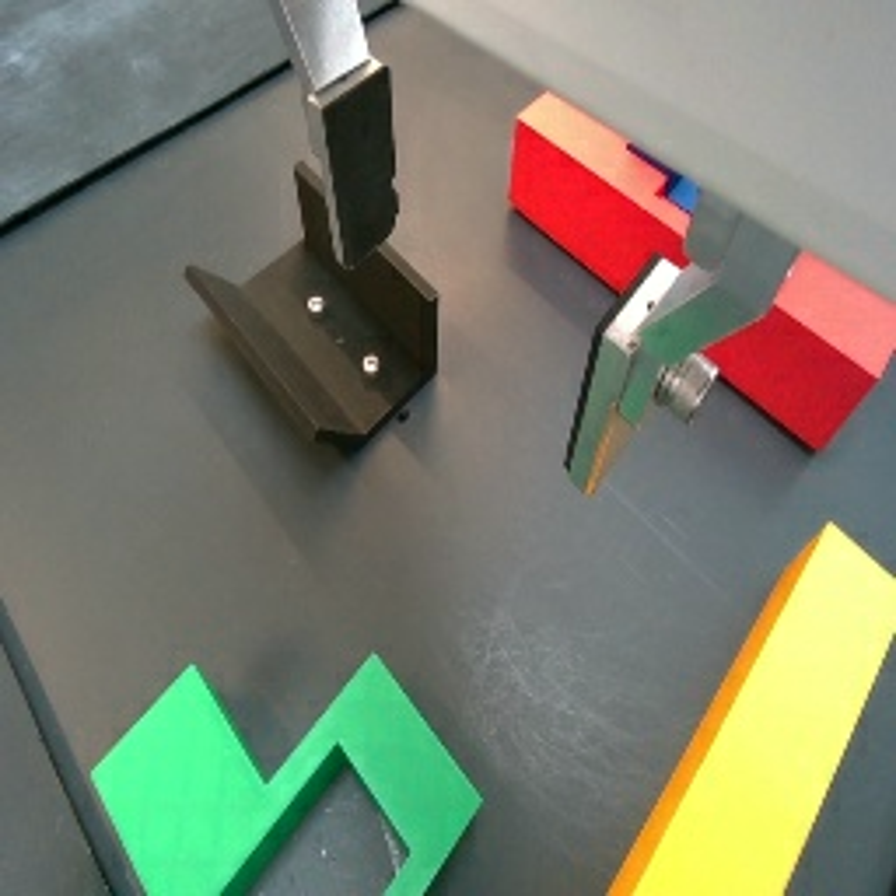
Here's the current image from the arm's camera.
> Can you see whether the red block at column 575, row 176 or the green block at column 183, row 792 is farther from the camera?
The red block
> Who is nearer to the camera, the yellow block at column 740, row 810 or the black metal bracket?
The yellow block
